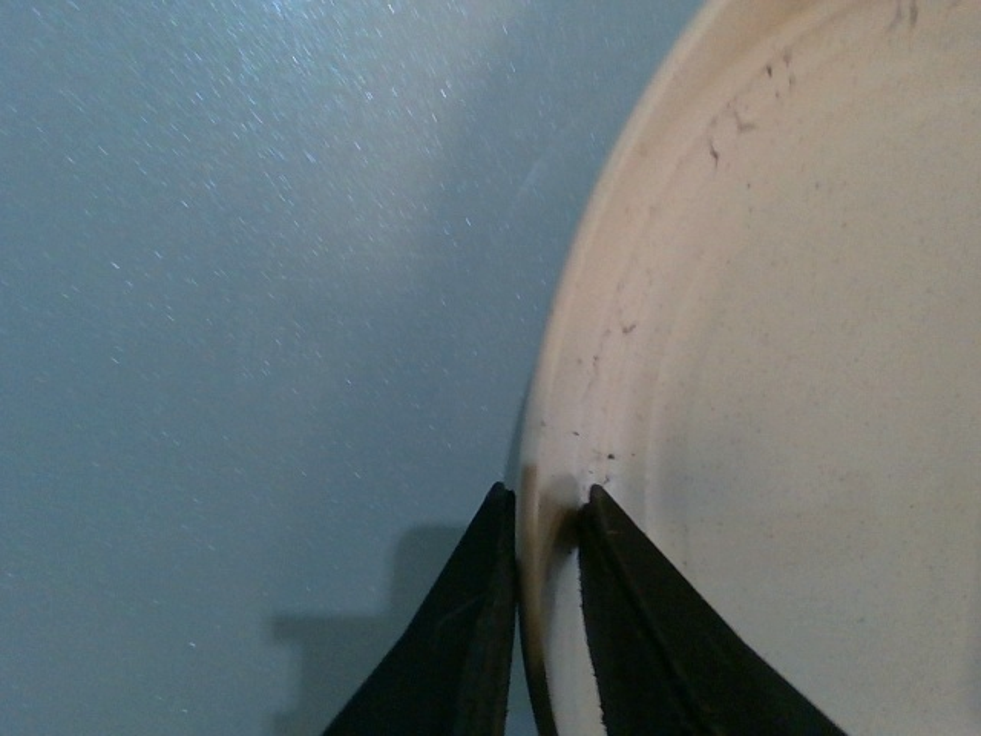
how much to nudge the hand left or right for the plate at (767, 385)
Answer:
41 millimetres right
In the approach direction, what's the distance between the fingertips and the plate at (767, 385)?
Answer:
17 millimetres
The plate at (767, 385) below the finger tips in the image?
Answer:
no
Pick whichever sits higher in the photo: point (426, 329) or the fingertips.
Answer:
point (426, 329)
